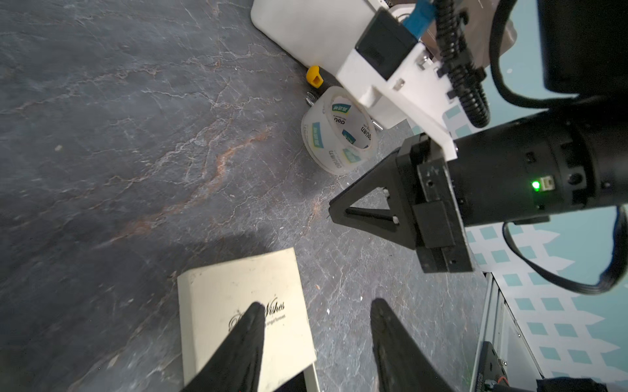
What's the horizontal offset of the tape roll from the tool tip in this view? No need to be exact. Right 3 cm
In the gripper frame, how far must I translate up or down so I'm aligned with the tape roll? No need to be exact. Up 2 cm
